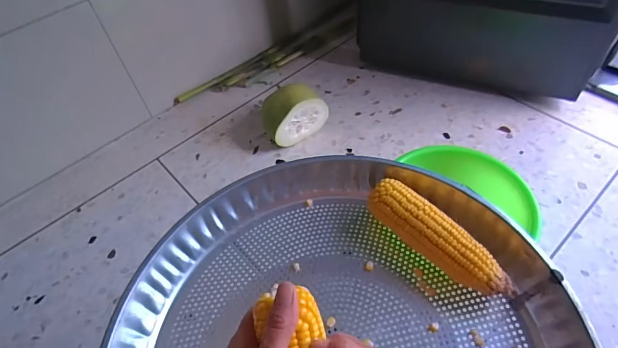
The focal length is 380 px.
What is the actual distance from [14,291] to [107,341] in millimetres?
691

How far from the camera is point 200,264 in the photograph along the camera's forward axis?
52.2 centimetres

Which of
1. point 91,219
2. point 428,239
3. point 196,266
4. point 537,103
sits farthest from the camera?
point 537,103

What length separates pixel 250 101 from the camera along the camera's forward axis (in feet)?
4.157

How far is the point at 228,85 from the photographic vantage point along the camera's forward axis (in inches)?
51.42

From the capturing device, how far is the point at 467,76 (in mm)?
1200

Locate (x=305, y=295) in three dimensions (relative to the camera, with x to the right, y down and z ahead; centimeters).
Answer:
(-0.3, 10.0, 31.8)

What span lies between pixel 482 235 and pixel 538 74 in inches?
32.46

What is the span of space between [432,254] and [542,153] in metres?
0.772

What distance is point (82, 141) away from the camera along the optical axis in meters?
1.190

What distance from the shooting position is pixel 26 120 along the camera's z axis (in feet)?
3.630

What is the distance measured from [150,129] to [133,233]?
14.86 inches

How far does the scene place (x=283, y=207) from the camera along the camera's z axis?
0.577 metres

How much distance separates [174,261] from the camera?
0.497 metres

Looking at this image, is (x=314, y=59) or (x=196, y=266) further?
(x=314, y=59)

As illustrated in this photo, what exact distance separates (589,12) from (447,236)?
86.6 centimetres

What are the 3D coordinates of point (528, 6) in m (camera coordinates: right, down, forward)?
(0.576, -0.439, 1.007)

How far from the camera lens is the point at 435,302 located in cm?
46.9

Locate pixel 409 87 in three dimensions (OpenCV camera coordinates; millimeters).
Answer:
(328, -280, 1252)

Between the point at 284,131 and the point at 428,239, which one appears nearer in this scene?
the point at 428,239

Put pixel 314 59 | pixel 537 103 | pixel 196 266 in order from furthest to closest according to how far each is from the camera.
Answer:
pixel 314 59
pixel 537 103
pixel 196 266

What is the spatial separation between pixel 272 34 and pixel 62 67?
2.259 ft

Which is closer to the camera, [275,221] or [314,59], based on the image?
[275,221]
